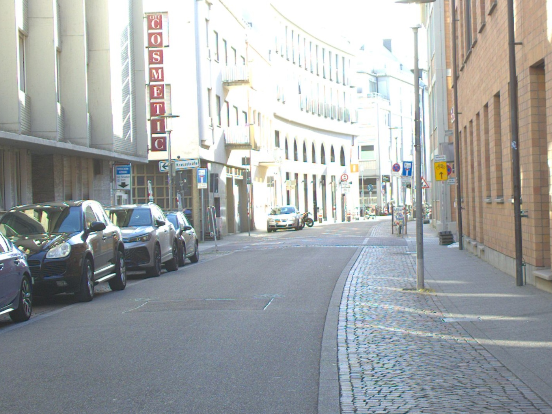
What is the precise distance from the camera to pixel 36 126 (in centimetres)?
3151

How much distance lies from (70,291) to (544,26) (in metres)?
8.62

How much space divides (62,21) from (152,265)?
752 cm

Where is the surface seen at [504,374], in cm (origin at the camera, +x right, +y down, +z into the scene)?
(195, 142, 1152)

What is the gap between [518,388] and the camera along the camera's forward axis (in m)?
10.6

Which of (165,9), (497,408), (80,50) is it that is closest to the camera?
(497,408)

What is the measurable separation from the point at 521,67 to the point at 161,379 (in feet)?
39.3

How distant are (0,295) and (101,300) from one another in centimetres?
495

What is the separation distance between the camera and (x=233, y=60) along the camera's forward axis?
66511 millimetres

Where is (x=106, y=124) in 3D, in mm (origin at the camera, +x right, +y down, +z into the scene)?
(-5070, -2454, 40394)

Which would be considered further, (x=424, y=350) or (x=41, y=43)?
(x=41, y=43)

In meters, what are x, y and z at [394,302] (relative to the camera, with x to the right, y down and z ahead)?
(1.73, 1.38, 19.73)

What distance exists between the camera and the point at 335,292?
71.8ft

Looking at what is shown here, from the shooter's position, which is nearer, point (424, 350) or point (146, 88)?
point (424, 350)

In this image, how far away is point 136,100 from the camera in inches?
1753

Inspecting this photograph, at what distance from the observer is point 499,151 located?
3016cm

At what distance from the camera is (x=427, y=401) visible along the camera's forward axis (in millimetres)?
9908

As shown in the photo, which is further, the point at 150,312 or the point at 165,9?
the point at 165,9

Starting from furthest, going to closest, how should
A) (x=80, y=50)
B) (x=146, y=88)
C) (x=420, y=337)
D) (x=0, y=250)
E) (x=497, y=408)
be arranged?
(x=146, y=88) → (x=80, y=50) → (x=0, y=250) → (x=420, y=337) → (x=497, y=408)

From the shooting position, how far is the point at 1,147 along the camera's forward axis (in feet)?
96.8

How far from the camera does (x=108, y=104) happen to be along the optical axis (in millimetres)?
40410

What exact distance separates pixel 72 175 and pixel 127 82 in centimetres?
690

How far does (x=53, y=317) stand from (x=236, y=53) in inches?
2006
